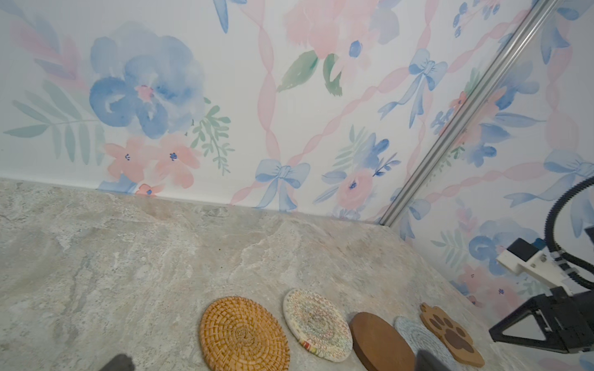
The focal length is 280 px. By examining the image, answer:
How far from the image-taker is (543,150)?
75.6 centimetres

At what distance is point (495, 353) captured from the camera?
0.576m

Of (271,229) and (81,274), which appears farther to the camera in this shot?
(271,229)

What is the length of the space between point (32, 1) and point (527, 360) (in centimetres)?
99.7

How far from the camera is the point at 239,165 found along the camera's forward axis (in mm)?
528

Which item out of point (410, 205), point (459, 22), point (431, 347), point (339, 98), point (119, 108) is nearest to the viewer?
point (119, 108)

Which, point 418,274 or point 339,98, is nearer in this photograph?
point 339,98

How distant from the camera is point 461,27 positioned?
2.282 feet

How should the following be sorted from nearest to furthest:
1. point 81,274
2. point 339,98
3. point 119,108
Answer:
point 81,274 → point 119,108 → point 339,98

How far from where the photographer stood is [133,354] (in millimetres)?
221

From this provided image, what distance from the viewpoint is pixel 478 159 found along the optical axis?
2.771 feet

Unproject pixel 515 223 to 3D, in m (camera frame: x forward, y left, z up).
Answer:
(0.765, -0.550, -0.094)

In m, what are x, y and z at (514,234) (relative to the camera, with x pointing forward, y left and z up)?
(0.762, -0.546, -0.122)

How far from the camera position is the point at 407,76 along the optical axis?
0.679 meters

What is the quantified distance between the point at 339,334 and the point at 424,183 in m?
0.677

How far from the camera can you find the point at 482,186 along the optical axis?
825mm

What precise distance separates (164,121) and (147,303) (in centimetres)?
25.3

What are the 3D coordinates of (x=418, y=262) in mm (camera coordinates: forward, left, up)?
(794, -330, -202)

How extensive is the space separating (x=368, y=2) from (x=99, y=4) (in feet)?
1.364

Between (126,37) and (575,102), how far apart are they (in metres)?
0.935

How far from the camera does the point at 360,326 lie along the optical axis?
1.331 feet

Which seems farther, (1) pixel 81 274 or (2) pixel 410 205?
(2) pixel 410 205

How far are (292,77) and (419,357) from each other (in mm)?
475
